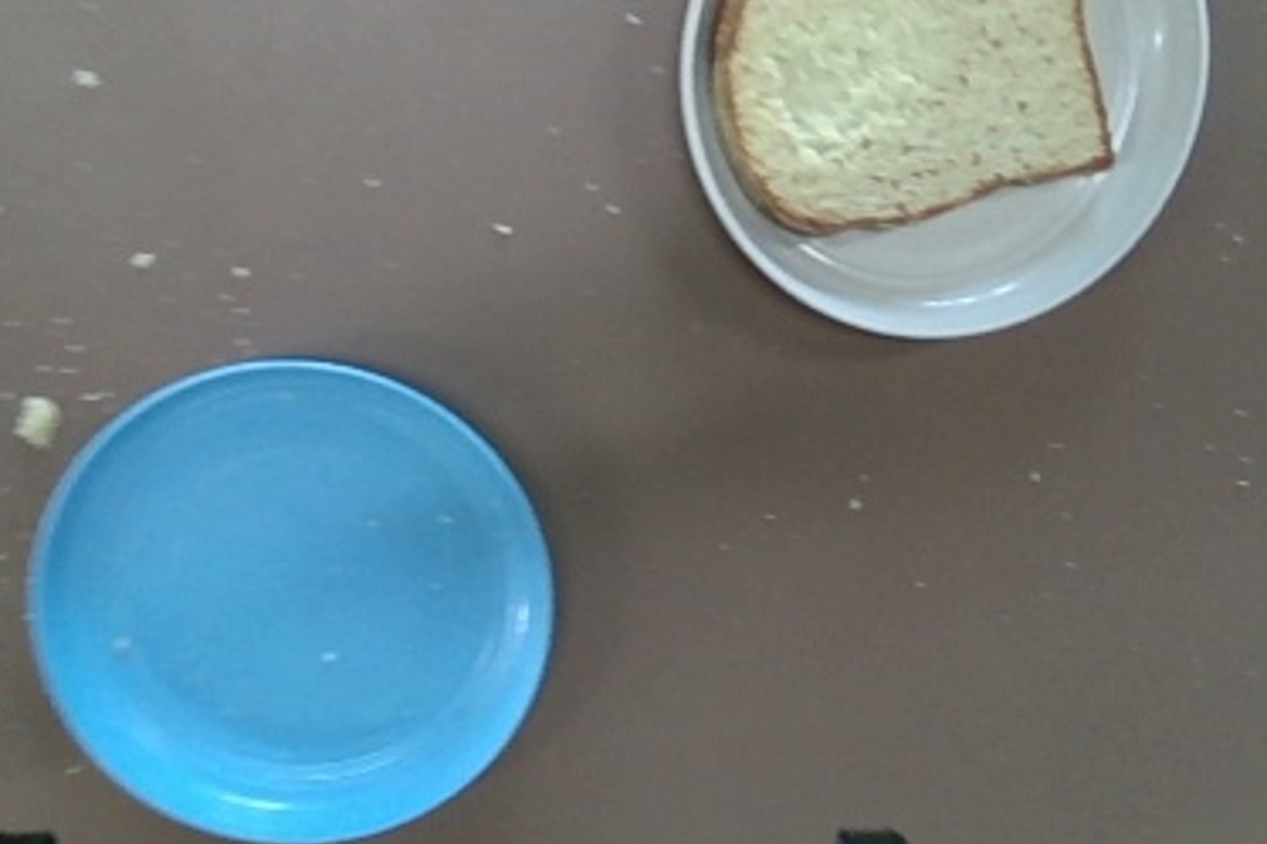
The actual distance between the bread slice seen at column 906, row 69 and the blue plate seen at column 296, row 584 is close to 30.5cm.
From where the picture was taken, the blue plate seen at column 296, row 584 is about 52.0cm away.
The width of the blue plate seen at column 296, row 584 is 19.7cm.
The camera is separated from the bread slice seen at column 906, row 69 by 48.0cm.
